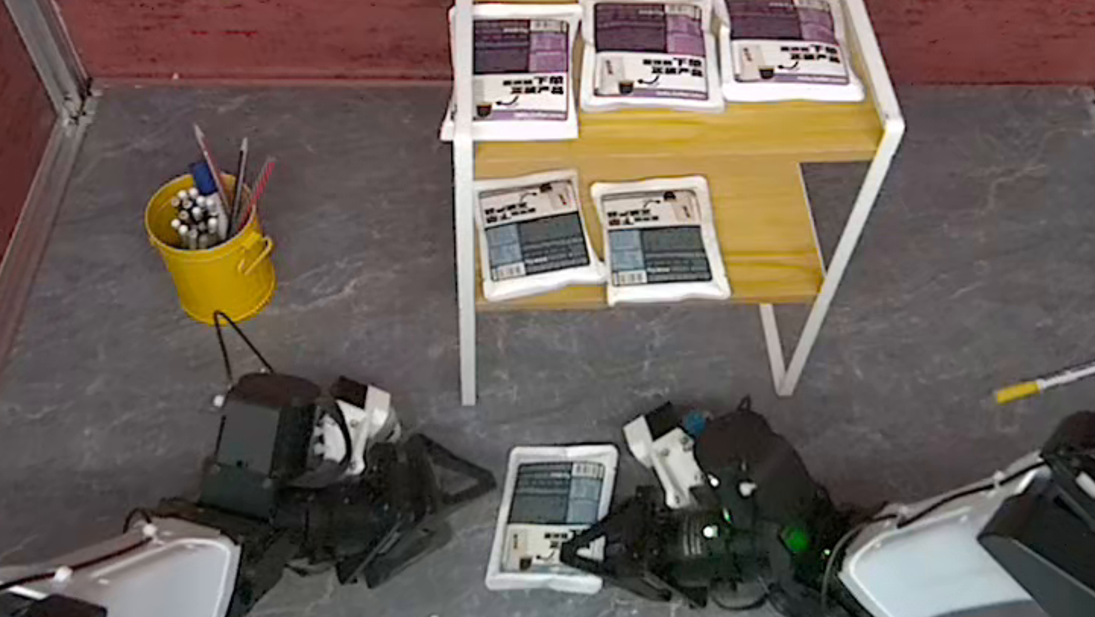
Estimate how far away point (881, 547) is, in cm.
65.4
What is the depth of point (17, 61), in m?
1.19
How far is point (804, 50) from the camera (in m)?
0.77
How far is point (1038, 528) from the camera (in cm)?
51.1
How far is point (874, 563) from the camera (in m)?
0.66
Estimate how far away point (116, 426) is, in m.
0.96
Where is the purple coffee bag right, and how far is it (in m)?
(524, 53), 0.770 m
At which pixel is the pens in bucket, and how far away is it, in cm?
(214, 205), 100.0 cm
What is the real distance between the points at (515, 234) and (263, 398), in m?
0.25
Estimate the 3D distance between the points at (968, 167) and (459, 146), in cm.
68.4
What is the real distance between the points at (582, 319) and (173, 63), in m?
0.57
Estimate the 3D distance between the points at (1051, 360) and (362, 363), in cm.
63.9
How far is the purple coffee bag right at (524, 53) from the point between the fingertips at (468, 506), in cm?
36.7
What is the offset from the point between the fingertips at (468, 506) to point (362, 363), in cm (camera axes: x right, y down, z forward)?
-10.8, -9.2, 13.9
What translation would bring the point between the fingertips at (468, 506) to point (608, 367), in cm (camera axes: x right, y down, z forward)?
11.9, -8.9, 13.7
